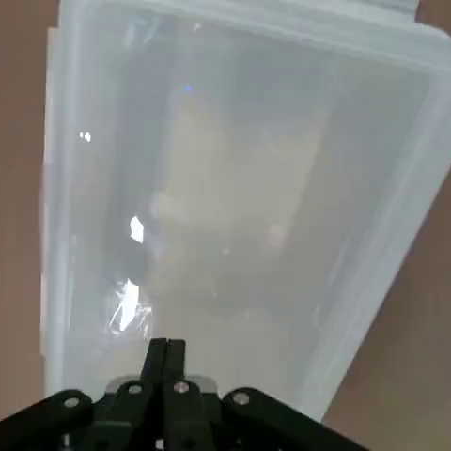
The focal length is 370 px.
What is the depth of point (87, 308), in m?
0.298
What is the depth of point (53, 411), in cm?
9.9
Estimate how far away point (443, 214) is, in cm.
27.4
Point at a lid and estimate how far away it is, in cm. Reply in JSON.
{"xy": [245, 188], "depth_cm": 25.4}
